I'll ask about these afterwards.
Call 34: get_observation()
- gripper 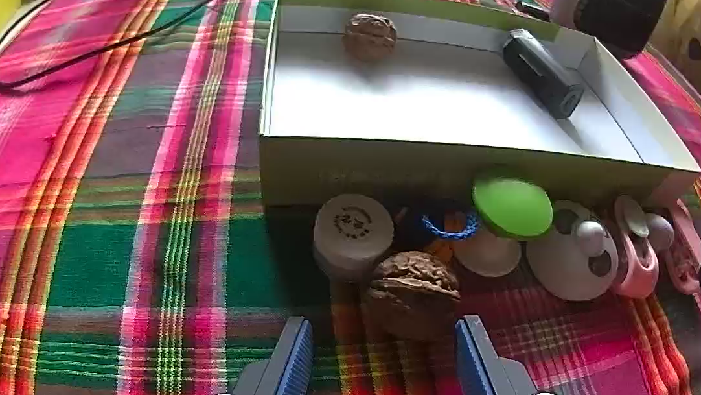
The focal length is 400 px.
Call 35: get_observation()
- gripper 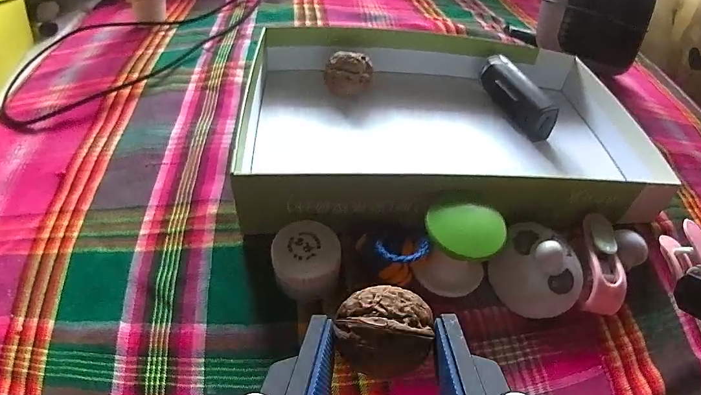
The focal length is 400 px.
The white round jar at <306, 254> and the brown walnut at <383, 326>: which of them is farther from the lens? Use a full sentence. Ranking the white round jar at <306, 254> and the brown walnut at <383, 326> by depth, the farther comes out as the white round jar.
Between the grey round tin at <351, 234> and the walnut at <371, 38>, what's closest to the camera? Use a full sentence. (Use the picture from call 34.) Weighing the grey round tin at <351, 234> against the walnut at <371, 38> for camera distance, the nearer is the grey round tin.
